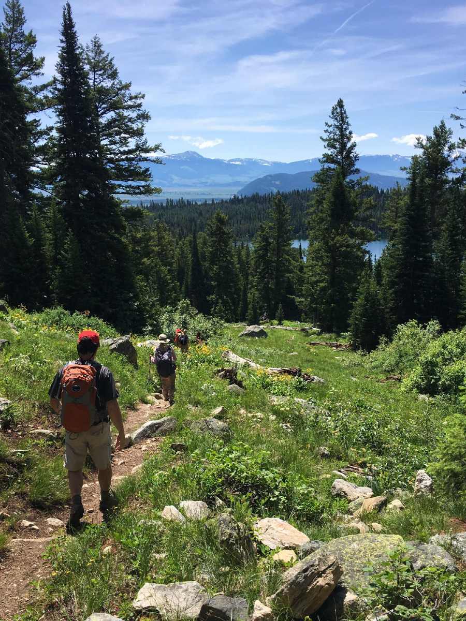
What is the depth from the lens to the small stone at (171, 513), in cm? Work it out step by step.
Edges: (161, 515), (185, 518)
Actual span across the view ≈ 30.7 cm
Span in the image = √((185 − 161)² + (518 − 515)²) = 24 px
Focal length ≈ 380 px
Distance = focal length × actual span ÷ span in the image = 380 × 30.7 ÷ 24 = 486.1 cm
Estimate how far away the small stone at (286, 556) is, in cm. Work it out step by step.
Edges: (272, 556), (297, 556)
Actual span across the view ≈ 25.5 cm
Span in the image = 297 − 272 = 25 px
Distance = focal length × actual span ÷ span in the image = 380 × 25.5 ÷ 25 = 387.6 cm
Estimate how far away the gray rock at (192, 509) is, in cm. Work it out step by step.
Edges: (179, 509), (209, 510)
Actual span across the view ≈ 39.1 cm
Span in the image = √((209 − 179)² + (510 − 509)²) = 30 px
Distance = focal length × actual span ÷ span in the image = 380 × 39.1 ÷ 30 = 495.3 cm
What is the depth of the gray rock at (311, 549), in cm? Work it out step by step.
Edges: (298, 556), (323, 542)
Actual span across the view ≈ 31.2 cm
Span in the image = √((323 − 298)² + (556 − 542)²) = 29 px
Distance = focal length × actual span ÷ span in the image = 380 × 31.2 ÷ 29 = 408.8 cm
